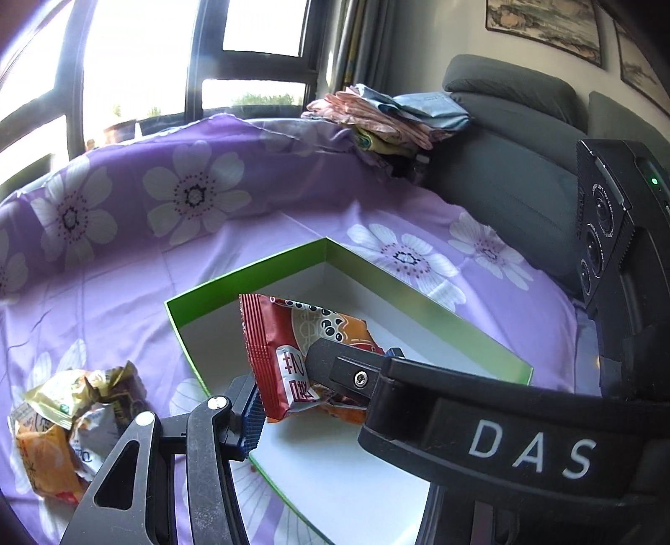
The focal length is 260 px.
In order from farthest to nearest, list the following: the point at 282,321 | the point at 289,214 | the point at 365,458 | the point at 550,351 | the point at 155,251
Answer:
the point at 289,214
the point at 155,251
the point at 550,351
the point at 365,458
the point at 282,321

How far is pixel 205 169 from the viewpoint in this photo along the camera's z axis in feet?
1.530

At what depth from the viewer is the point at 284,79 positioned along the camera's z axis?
1007 millimetres

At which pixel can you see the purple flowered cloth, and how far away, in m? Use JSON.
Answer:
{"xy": [189, 235], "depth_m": 0.423}

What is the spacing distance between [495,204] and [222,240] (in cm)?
66.7

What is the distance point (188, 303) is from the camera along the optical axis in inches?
8.47

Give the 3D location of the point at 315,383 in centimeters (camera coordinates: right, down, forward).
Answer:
(-0.7, 4.1, 10.4)

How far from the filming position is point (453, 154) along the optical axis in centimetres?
64.2

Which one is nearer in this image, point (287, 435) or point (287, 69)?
point (287, 435)

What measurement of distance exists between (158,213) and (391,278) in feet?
1.548

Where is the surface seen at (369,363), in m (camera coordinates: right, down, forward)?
(0.012, 0.025, 0.083)

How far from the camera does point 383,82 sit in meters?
1.036

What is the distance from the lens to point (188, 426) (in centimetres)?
6.2

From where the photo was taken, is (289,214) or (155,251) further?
(289,214)

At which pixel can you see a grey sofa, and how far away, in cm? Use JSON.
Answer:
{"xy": [503, 176], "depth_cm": 57.0}

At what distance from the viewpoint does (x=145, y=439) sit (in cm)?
5.1

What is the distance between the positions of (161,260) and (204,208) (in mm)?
170

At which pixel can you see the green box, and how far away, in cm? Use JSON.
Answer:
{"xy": [419, 306], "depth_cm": 24.2}

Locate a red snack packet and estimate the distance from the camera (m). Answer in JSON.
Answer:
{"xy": [289, 348], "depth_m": 0.110}

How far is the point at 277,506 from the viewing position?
0.137 meters

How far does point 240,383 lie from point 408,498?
16.9 centimetres
